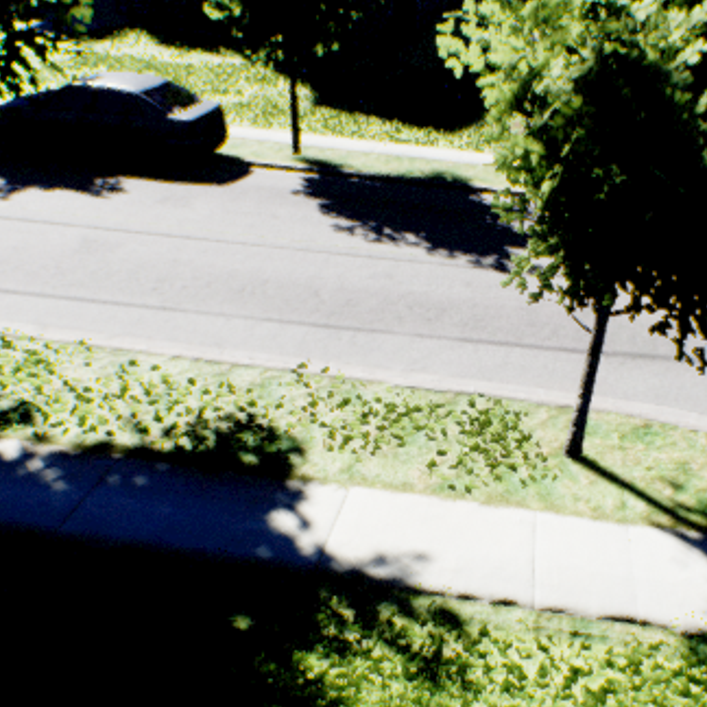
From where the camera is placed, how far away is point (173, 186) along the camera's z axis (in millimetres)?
15456

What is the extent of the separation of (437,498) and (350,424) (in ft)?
4.74

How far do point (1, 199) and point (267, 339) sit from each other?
7572 mm

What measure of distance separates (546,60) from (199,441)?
4.82m

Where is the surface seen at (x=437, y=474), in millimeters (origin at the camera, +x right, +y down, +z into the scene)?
(840, 1189, 6653)

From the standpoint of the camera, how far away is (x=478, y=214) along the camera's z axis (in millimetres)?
14414

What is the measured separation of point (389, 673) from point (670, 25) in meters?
4.49

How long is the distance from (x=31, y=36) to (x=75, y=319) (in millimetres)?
3739

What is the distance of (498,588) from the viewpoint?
214 inches

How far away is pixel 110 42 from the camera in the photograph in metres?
28.9

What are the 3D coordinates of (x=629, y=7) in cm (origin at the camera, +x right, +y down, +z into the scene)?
(180, -222, 446)

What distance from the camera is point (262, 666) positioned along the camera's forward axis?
4770mm

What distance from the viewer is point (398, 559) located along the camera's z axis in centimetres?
575

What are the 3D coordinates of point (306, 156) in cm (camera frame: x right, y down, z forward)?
(-98, -469, 1772)

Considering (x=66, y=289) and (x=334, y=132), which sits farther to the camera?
(x=334, y=132)

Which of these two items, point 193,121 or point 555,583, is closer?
point 555,583

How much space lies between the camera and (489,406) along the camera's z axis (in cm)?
780

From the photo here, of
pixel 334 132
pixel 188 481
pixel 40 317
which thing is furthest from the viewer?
pixel 334 132

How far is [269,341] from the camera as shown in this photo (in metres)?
9.45

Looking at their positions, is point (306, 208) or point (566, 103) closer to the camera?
point (566, 103)

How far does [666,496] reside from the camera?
6342 mm

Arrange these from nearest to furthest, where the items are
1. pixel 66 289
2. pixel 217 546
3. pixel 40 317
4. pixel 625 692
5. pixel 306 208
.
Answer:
pixel 625 692 < pixel 217 546 < pixel 40 317 < pixel 66 289 < pixel 306 208

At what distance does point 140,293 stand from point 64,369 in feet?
7.87
